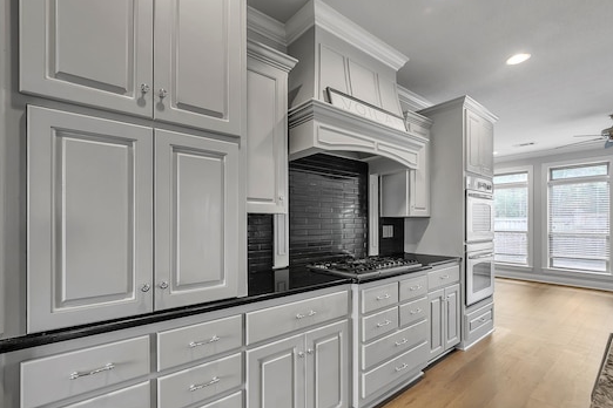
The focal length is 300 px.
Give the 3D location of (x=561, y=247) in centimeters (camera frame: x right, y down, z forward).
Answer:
(518, 91, 607)

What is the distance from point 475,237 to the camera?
3.12m

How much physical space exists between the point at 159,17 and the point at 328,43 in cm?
132

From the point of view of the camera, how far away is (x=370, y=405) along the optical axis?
202 cm

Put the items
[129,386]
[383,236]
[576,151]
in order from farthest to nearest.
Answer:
1. [576,151]
2. [383,236]
3. [129,386]

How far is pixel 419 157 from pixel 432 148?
0.24m

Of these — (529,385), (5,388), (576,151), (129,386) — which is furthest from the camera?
(576,151)

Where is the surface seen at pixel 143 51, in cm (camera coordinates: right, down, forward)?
(-65, -61, 123)

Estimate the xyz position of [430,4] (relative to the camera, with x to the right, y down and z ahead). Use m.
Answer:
(0.84, -1.34, 2.10)

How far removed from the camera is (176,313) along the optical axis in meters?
1.21

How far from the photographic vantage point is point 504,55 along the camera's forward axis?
2.74m

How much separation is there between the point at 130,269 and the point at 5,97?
68 cm

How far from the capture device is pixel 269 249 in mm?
2221

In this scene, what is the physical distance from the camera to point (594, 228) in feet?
19.0

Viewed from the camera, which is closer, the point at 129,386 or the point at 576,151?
the point at 129,386

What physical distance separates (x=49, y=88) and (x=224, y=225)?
2.60ft

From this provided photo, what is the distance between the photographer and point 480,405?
2090 millimetres

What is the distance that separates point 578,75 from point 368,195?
7.97 ft

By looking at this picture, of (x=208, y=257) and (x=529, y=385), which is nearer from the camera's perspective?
(x=208, y=257)

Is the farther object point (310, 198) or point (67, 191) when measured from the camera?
point (310, 198)

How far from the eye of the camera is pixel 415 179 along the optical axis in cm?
305

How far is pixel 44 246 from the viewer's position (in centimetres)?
99

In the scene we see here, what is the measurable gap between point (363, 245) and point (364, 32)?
6.12ft
